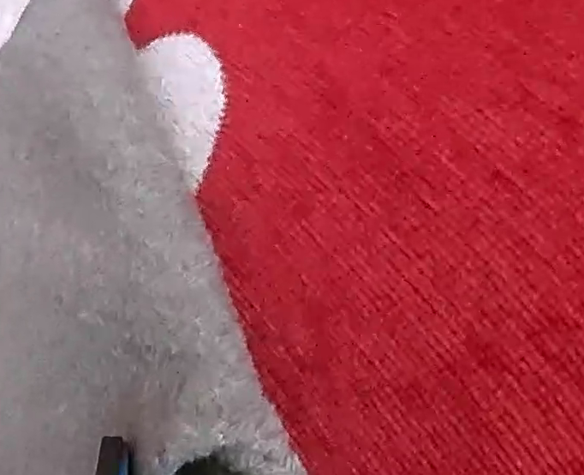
the spot at [360, 119] range from camera (centimetres): 11
nearer to lens (the spot at [226, 12] / the spot at [421, 248]): spot at [421, 248]
the spot at [513, 415] depth from viewpoint (centimetres): 9
the spot at [12, 13] z-depth (centimetres): 18
